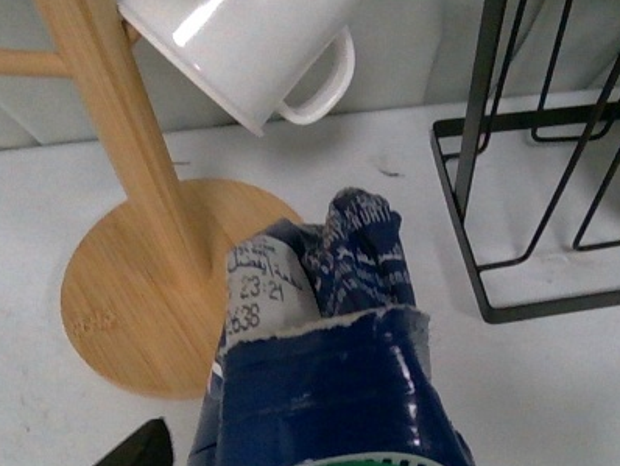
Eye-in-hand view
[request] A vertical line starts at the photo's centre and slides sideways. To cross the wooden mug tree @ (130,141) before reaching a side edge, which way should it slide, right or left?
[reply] Left
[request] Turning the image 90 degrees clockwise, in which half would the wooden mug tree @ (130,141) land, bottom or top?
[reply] Top
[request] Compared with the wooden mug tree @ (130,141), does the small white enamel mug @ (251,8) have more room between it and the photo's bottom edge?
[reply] Yes
